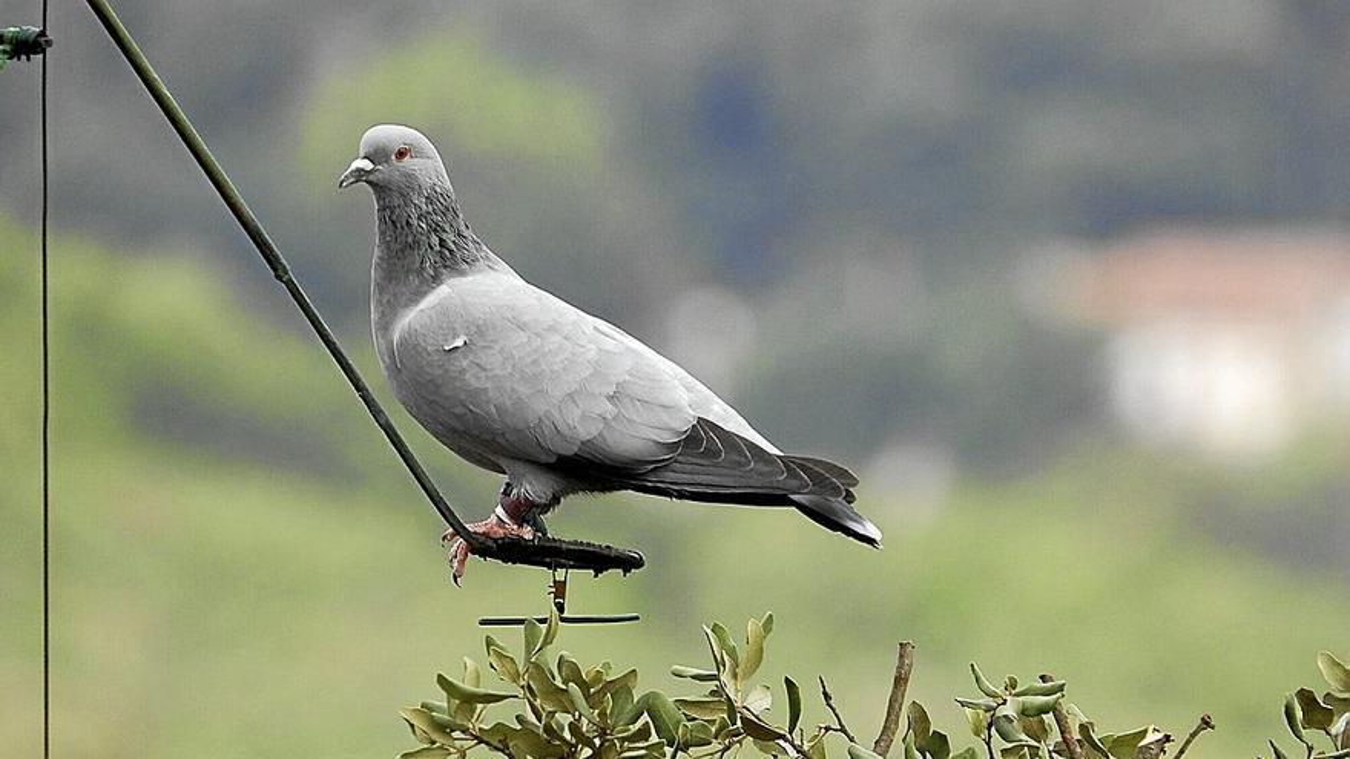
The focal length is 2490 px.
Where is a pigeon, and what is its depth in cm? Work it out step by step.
Location: (549, 373)
Edges: (338, 184), (876, 543)
Apparent span = sqrt((876 - 338)^2 + (543 - 184)^2) = 647 px
Actual span ≈ 31.0 cm
Distance from the camera = focal length * actual span / apparent span = 2490 * 31.0 / 647 = 119.3 cm
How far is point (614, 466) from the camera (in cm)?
118.8
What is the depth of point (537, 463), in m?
1.194
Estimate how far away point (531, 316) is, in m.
1.208
